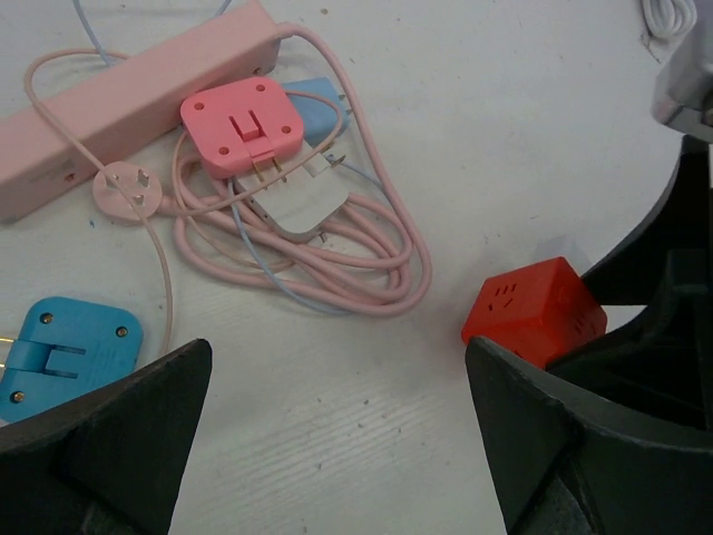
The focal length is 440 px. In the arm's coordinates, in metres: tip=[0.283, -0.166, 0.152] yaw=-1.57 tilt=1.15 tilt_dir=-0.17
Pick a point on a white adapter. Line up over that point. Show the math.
White adapter: at (295, 205)
Where the gripper would land: (268, 365)
Offset right in the image ≈ 0.004 m
Offset up in the image ≈ 0.096 m
Image right, in the arm's axes = (cos(yaw), sin(yaw)) = (cos(-1.57), sin(-1.57)) = (0.001, -1.000)
Image up, in the arm's axes = (-sin(yaw), cos(yaw)) = (1.000, 0.001)
Move = offset right · image right + offset up · image up = 0.004 · (0.001, -1.000) + 0.096 · (1.000, 0.001) = (0.096, -0.004) m
Target = tip + move = (0.283, -0.166) + (0.096, -0.004) = (0.379, -0.170) m
Distance to move = √(0.096² + (-0.004)²) = 0.096 m
Lined up to begin with (within 0.02 m)? 0.096 ≥ 0.02, so no
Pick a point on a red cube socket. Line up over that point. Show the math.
Red cube socket: at (538, 311)
Where the gripper would land: (268, 365)
Offset right in the image ≈ 0.130 m
Offset up in the image ≈ 0.028 m
Image right, in the arm's axes = (cos(yaw), sin(yaw)) = (cos(-1.57), sin(-1.57)) = (0.001, -1.000)
Image up, in the arm's axes = (-sin(yaw), cos(yaw)) = (1.000, 0.001)
Move = offset right · image right + offset up · image up = 0.130 · (0.001, -1.000) + 0.028 · (1.000, 0.001) = (0.028, -0.130) m
Target = tip + move = (0.283, -0.166) + (0.028, -0.130) = (0.311, -0.296) m
Distance to move = √(0.028² + (-0.130)²) = 0.133 m
Lined up to begin with (within 0.02 m)? 0.133 ≥ 0.02, so no
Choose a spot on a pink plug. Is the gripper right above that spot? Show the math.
Pink plug: at (139, 183)
Where the gripper would land: (268, 365)
Offset right in the image ≈ -0.086 m
Offset up in the image ≈ 0.102 m
Image right, in the arm's axes = (cos(yaw), sin(yaw)) = (cos(-1.57), sin(-1.57)) = (0.001, -1.000)
Image up, in the arm's axes = (-sin(yaw), cos(yaw)) = (1.000, 0.001)
Move = offset right · image right + offset up · image up = -0.086 · (0.001, -1.000) + 0.102 · (1.000, 0.001) = (0.102, 0.086) m
Target = tip + move = (0.283, -0.166) + (0.102, 0.086) = (0.385, -0.080) m
Distance to move = √(0.102² + 0.086²) = 0.133 m
Lined up (within 0.02 m)? 0.133 ≥ 0.02, so no
